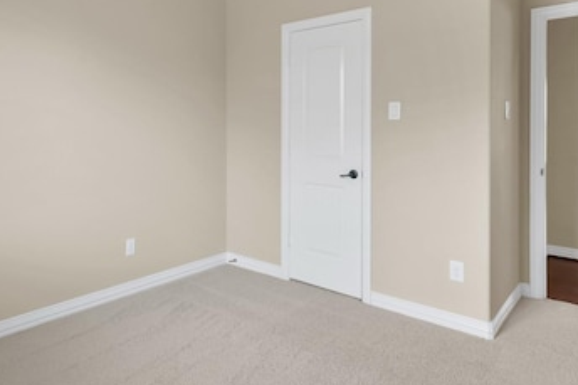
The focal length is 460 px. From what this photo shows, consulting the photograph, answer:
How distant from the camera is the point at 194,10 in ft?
12.0

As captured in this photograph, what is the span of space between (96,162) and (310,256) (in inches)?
71.0

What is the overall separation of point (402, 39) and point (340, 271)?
172 centimetres

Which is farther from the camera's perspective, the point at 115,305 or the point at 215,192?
the point at 215,192

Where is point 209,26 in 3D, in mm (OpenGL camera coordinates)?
(-704, 1464, -3827)

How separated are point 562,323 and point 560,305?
0.36 metres

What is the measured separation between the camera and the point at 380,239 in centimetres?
342

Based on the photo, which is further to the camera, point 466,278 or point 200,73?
point 200,73

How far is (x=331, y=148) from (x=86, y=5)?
81.4 inches

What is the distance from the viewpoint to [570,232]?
15.9 ft

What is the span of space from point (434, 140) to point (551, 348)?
1.31 m

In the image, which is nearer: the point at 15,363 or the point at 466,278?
the point at 15,363

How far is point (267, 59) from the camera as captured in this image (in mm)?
3818

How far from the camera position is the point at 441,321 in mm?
3236

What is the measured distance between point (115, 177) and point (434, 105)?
2219 millimetres

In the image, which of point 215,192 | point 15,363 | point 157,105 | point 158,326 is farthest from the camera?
point 215,192

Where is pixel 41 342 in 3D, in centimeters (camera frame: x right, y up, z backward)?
(-146, -87, -260)

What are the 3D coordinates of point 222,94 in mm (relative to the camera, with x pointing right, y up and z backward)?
(-612, 890, -4044)

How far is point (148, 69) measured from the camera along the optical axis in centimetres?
333

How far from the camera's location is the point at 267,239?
4.03 metres

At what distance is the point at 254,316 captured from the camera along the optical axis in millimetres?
3174

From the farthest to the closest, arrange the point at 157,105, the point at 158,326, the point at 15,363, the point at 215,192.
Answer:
the point at 215,192
the point at 157,105
the point at 158,326
the point at 15,363

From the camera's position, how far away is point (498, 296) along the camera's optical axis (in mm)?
3251
